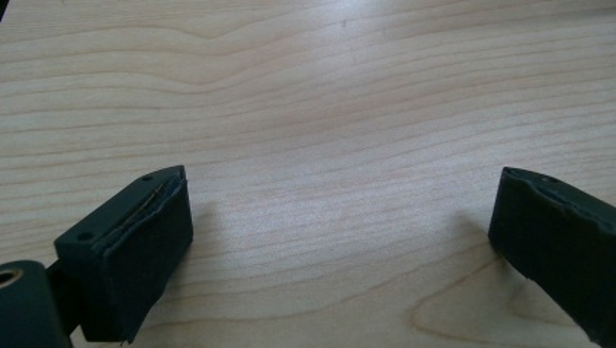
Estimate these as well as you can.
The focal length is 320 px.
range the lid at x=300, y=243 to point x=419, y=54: no lid in this image
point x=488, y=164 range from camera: 0.107 meters
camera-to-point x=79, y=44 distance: 0.133 meters
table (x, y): x=327, y=109
